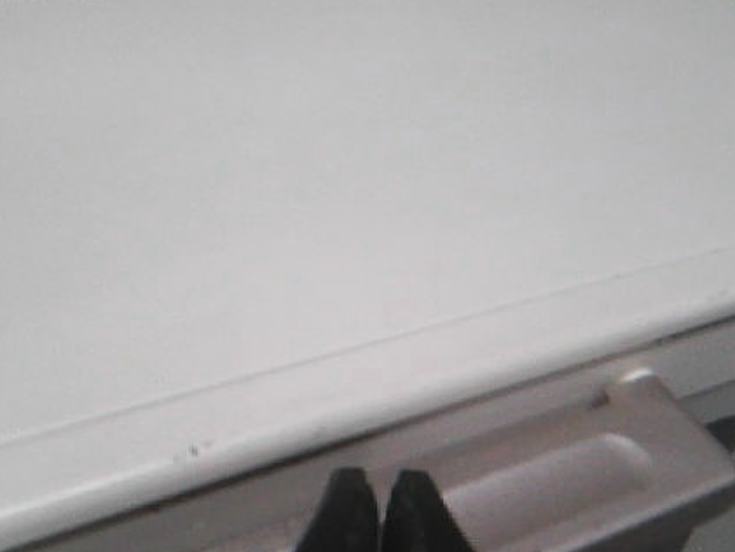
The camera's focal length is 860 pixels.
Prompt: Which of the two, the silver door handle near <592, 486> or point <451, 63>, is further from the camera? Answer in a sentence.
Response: Of the silver door handle near <592, 486> and point <451, 63>, the one farther from the camera is point <451, 63>.

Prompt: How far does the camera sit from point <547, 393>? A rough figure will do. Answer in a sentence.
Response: The camera sees point <547, 393> at a depth of 16 centimeters.

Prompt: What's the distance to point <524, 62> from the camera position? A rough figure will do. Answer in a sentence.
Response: The camera sees point <524, 62> at a depth of 24 centimeters.

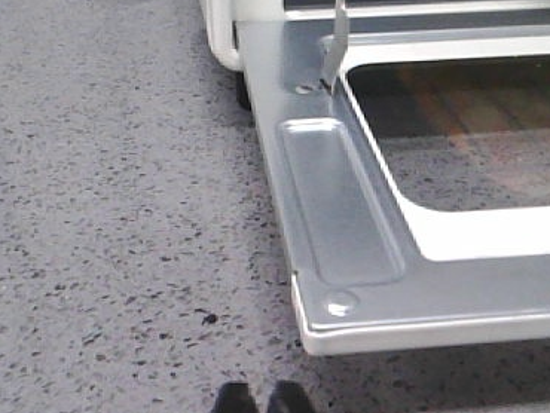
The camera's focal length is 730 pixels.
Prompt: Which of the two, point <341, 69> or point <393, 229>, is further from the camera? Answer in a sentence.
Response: Of point <341, 69> and point <393, 229>, the one farther from the camera is point <341, 69>.

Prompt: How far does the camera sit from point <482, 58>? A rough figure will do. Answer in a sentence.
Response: The camera sees point <482, 58> at a depth of 26 centimeters.

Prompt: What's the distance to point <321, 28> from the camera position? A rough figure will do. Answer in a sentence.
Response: The camera sees point <321, 28> at a depth of 27 centimeters.

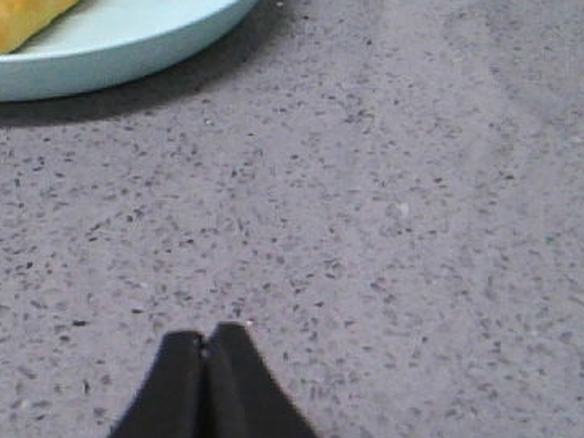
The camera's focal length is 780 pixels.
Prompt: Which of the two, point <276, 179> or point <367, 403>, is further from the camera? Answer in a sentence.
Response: Of point <276, 179> and point <367, 403>, the one farther from the camera is point <276, 179>.

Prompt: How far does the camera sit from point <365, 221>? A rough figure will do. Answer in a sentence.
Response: The camera sees point <365, 221> at a depth of 21 centimeters.

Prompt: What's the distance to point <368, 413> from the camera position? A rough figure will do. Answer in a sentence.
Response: The camera sees point <368, 413> at a depth of 16 centimeters.

